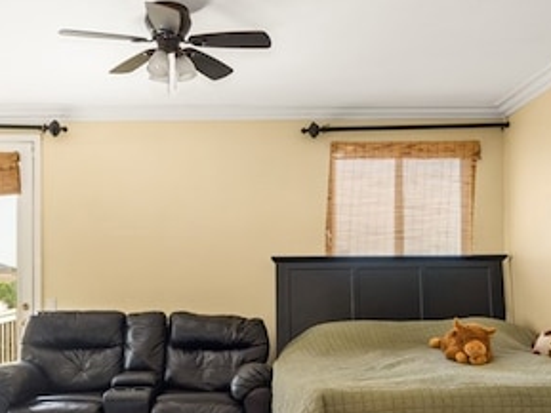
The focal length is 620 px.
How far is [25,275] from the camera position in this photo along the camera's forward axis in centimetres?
500

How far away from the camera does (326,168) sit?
515cm

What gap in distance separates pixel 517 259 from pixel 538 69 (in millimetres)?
1489

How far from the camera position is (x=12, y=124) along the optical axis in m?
5.11

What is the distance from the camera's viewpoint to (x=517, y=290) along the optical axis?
16.1 feet

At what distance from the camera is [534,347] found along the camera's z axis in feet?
13.5

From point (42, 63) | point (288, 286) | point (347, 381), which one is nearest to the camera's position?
point (347, 381)

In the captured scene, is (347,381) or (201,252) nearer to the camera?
(347,381)

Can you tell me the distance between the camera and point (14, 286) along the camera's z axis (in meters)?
5.00

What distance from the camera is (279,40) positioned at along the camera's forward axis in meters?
3.72

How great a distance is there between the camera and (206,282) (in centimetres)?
505

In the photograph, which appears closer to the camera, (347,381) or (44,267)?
(347,381)

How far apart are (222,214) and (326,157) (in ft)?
3.21

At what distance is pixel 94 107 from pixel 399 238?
268cm

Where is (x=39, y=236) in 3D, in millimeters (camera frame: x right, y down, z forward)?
(-1918, 257, 5036)

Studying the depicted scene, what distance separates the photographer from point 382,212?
511cm

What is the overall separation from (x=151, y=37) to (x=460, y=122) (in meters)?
2.88

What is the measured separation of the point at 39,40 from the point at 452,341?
3.08 metres

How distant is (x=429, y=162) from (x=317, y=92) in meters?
1.17

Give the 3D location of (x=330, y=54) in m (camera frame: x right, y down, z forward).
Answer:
(0.34, -0.92, 3.93)

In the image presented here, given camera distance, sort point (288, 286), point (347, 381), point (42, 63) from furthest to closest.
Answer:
point (288, 286) > point (42, 63) > point (347, 381)

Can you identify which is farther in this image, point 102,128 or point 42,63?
point 102,128

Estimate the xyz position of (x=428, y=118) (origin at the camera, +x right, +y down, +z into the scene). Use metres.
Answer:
(1.25, -0.70, 5.24)
